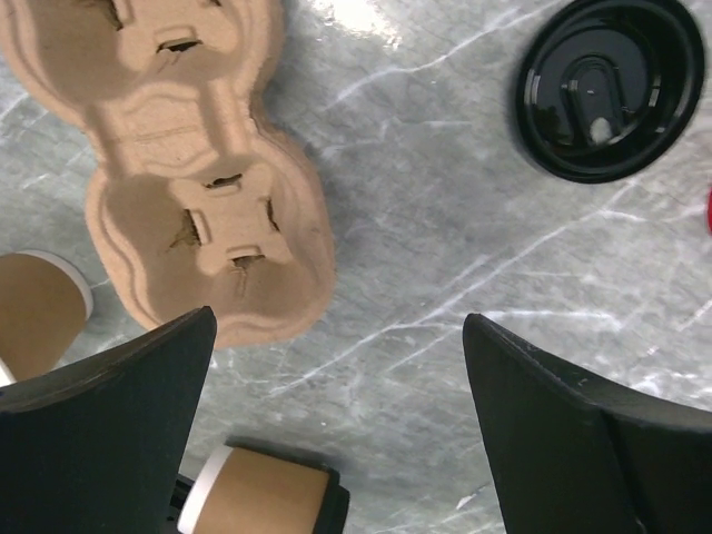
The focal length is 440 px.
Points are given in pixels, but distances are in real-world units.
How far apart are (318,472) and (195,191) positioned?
21.6cm

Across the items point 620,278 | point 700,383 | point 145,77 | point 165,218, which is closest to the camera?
point 145,77

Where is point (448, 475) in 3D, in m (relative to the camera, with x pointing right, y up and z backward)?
(0.078, -0.170, -0.358)

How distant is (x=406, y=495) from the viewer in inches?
14.53

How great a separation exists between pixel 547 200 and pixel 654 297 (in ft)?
0.35

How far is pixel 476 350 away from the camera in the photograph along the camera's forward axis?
0.14 metres

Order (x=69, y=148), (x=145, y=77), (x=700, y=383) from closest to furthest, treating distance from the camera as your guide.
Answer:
1. (x=145, y=77)
2. (x=69, y=148)
3. (x=700, y=383)

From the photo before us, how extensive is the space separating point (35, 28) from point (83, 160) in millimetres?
97

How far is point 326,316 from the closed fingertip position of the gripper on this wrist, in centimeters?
14.4

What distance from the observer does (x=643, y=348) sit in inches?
11.93

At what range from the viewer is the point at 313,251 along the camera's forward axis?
19.7 centimetres

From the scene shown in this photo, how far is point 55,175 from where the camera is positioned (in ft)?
0.82

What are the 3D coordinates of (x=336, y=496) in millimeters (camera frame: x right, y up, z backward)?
(-13, -157, -300)

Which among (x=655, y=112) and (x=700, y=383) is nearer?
(x=655, y=112)

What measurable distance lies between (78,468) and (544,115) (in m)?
0.24

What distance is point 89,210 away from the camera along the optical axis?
19.0 cm

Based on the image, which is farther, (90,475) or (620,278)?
(620,278)

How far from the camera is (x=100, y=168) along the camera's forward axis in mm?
183

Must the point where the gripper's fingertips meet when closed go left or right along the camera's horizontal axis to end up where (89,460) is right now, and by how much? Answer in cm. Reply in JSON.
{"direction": "left", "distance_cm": 4.4}

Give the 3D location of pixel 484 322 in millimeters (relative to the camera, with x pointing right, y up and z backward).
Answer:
(40, -16, -133)

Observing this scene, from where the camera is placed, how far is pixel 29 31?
0.16 meters

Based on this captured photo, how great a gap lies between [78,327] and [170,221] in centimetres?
10.8

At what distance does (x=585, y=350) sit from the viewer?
30.4cm

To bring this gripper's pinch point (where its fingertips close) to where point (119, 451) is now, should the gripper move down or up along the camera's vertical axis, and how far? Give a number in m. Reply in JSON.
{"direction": "down", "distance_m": 0.021}

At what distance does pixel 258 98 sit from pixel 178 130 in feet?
0.12

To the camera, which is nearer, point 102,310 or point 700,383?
point 102,310

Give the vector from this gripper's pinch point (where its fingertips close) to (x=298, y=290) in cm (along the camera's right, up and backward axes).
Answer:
(-2.2, 0.7, -7.0)
